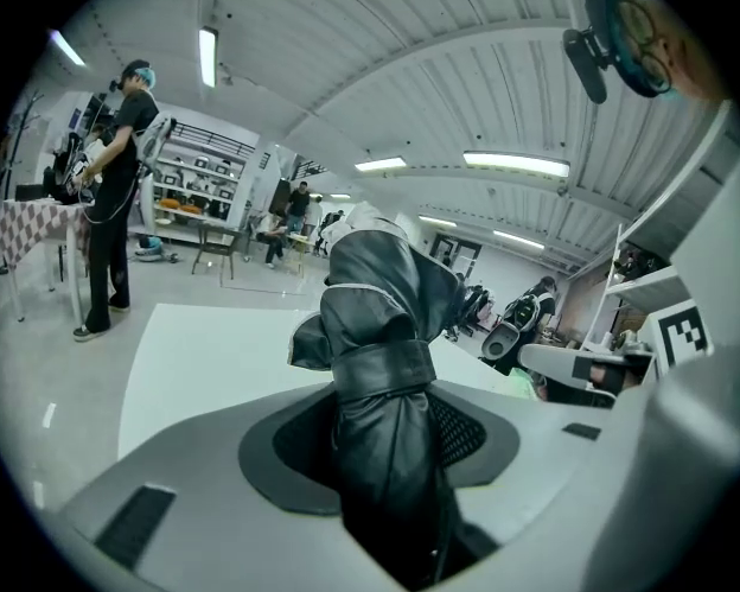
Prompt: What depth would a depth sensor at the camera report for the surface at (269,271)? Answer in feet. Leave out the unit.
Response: 10.0

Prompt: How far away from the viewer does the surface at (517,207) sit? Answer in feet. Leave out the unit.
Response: 8.7

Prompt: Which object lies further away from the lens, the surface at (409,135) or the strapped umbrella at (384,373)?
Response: surface at (409,135)

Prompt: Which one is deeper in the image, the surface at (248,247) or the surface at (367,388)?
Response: surface at (248,247)

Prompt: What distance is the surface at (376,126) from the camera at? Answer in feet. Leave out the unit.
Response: 7.1

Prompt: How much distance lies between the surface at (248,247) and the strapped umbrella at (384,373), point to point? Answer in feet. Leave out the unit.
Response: 13.8

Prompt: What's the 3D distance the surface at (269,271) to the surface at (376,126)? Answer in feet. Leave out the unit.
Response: 10.0

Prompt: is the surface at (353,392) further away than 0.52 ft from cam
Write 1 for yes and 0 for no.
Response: 0

